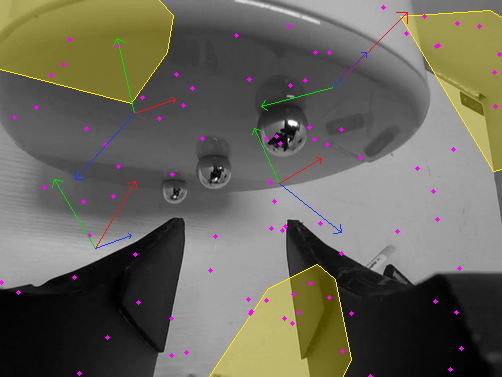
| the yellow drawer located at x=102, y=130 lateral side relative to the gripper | left |
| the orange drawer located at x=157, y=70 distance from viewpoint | 10.6 cm |
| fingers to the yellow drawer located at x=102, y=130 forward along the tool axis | 3.7 cm |
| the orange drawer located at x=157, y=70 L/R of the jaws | left |
